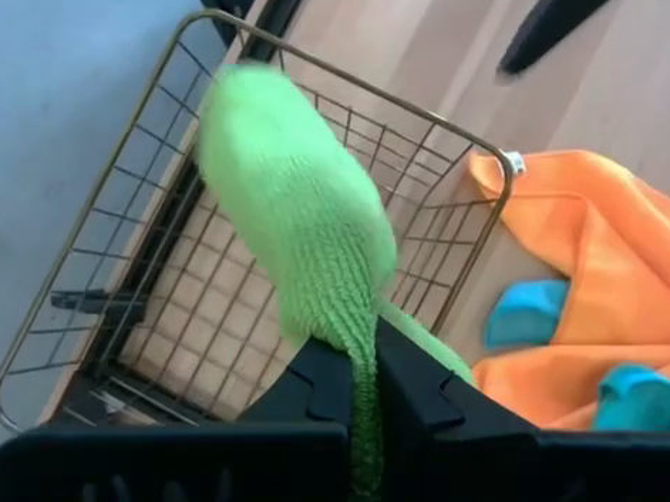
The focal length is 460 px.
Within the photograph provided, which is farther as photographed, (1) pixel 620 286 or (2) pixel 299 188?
(1) pixel 620 286

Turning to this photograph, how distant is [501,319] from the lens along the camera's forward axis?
370mm

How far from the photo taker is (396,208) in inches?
15.30

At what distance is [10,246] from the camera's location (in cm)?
119.2

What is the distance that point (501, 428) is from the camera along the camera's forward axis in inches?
2.24

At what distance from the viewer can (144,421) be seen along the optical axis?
36.8 cm

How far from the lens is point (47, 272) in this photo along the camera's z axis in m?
1.187

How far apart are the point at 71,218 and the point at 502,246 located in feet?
3.840

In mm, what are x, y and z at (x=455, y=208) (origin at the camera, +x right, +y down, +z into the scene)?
(100, -35, 387)

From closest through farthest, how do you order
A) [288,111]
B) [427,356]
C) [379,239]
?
[427,356] → [379,239] → [288,111]

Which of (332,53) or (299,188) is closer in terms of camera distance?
(299,188)

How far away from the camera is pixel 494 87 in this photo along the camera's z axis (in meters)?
0.390

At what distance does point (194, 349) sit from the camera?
38.5 cm

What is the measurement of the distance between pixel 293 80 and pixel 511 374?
30.0 cm

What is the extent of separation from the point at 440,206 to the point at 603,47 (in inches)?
7.48

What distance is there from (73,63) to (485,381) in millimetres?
1343

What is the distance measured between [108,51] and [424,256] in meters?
1.211

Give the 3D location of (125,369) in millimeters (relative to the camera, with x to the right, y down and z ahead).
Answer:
(-176, 99, 378)

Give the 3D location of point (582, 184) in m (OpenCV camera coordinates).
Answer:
(0.197, -0.053, 0.373)

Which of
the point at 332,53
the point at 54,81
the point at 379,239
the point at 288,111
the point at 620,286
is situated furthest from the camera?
the point at 54,81

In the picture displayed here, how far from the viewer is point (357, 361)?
82 millimetres

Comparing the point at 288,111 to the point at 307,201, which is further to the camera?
the point at 288,111

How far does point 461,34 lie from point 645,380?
0.299m
